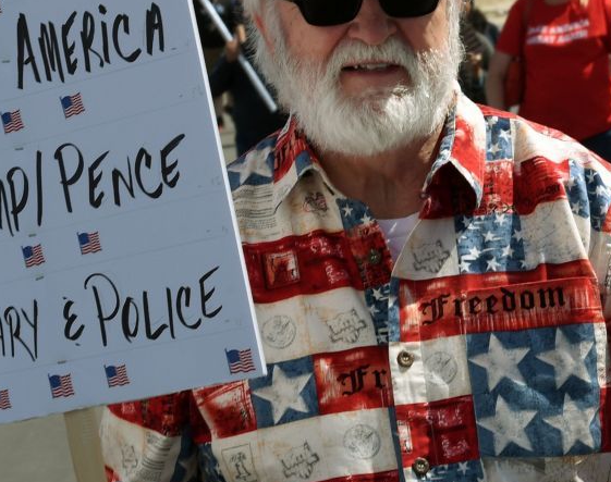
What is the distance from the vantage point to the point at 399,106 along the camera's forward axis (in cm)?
248

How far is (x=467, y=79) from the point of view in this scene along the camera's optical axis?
10497mm

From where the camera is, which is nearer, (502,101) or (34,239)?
(34,239)

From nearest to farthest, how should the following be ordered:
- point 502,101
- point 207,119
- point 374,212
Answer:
point 207,119
point 374,212
point 502,101

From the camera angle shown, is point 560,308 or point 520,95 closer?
point 560,308

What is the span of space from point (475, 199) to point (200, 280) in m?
0.48

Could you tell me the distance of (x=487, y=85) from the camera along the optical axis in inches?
342

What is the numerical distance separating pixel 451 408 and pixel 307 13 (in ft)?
2.23

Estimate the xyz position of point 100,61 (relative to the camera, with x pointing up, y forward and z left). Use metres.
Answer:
(0.25, 2.20, 0.29)

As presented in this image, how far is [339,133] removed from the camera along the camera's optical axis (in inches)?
98.2

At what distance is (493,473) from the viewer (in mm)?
2270

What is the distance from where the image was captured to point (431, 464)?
2.27 meters

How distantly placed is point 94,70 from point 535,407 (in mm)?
793

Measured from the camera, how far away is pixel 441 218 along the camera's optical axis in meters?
2.38

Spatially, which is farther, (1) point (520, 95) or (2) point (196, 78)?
(1) point (520, 95)

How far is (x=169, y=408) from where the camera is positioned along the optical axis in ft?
7.83

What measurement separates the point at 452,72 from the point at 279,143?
1.03 ft

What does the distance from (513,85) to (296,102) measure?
6.14 m

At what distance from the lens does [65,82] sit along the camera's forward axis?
2.22 meters

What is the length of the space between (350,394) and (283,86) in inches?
24.1

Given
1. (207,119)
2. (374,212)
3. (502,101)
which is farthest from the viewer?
(502,101)

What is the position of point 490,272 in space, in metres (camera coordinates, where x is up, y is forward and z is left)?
(-0.05, 2.32, -0.27)

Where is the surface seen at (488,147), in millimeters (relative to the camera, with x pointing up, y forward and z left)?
(146, 2439, -284)
